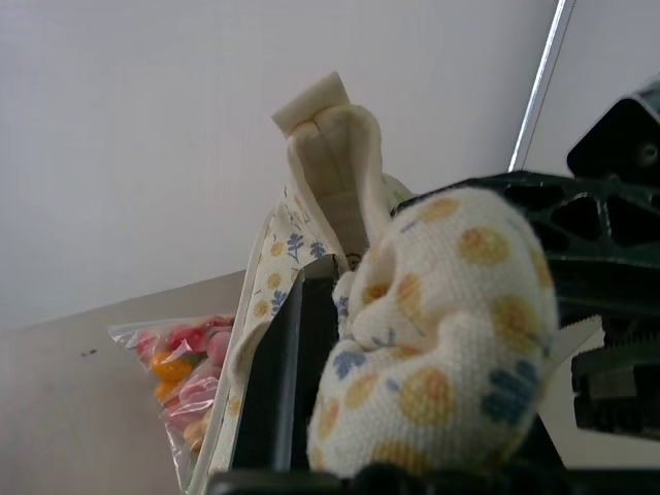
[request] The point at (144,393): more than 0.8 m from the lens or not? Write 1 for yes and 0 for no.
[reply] 0
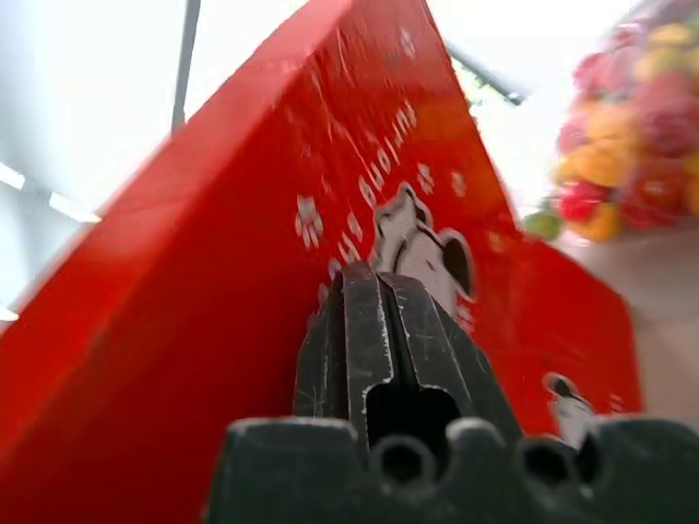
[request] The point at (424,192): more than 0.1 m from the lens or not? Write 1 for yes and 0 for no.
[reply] 1
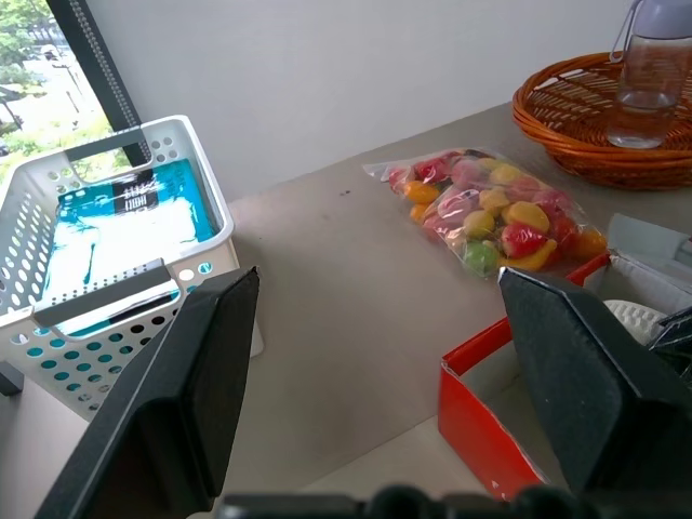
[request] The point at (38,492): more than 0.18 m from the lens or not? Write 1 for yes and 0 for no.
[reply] 1
